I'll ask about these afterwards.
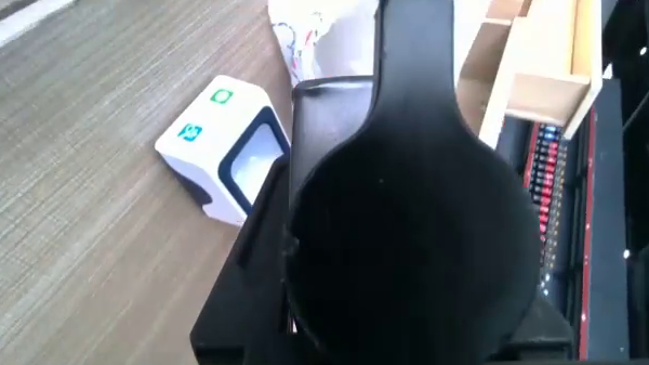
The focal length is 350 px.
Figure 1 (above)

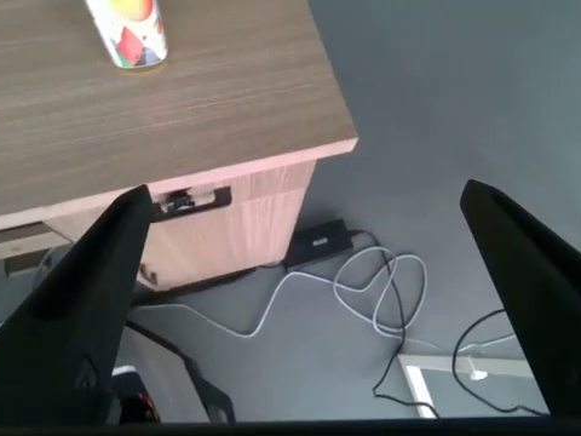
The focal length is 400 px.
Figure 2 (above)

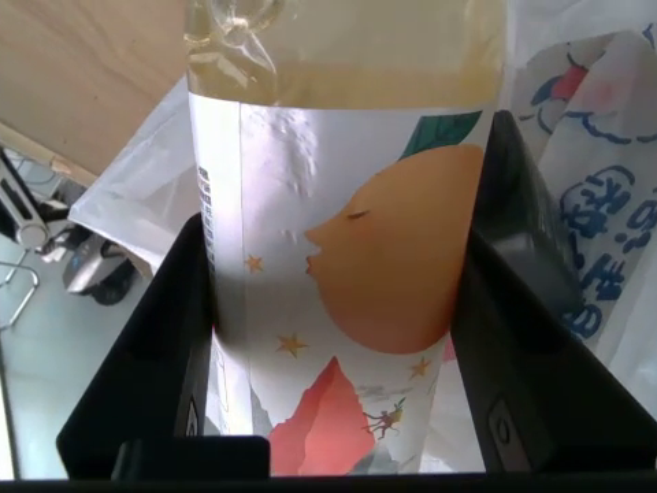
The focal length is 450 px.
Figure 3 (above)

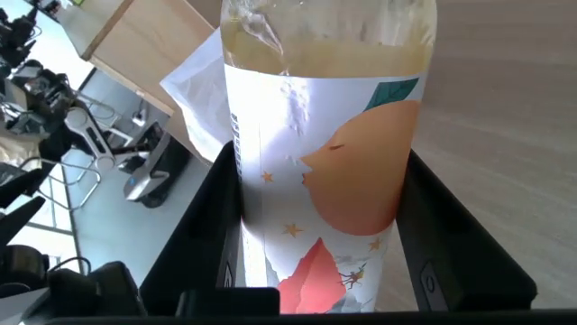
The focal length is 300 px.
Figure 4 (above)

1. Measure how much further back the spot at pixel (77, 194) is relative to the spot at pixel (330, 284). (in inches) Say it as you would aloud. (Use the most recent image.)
One hundred twenty-two inches.
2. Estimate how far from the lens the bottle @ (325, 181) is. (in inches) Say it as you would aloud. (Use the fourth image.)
Three inches.
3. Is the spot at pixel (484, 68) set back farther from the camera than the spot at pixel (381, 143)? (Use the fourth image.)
Yes.
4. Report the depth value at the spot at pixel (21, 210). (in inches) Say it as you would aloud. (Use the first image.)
Nine inches.
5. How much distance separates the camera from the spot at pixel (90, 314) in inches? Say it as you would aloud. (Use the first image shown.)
Eleven inches.
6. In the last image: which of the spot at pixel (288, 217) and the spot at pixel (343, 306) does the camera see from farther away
The spot at pixel (343, 306).
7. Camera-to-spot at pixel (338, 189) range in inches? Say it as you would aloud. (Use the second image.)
Forty-eight inches.
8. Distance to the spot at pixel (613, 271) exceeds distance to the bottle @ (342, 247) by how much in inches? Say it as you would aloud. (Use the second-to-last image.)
Six inches.
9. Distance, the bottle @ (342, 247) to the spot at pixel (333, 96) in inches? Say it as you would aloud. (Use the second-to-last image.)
One inch.
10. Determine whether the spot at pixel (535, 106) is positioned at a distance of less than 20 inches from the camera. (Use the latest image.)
Yes.
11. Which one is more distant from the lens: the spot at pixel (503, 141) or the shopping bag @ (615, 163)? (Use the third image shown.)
The shopping bag @ (615, 163).
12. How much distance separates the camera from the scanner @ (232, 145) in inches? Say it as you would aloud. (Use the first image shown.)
Eleven inches.
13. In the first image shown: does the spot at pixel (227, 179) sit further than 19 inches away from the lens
No.
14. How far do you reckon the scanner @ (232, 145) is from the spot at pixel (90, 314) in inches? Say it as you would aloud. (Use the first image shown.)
Seven inches.
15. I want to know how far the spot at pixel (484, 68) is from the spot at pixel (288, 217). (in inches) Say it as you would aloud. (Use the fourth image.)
Eighteen inches.
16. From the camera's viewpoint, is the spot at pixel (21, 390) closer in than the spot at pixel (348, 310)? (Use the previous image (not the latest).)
No.
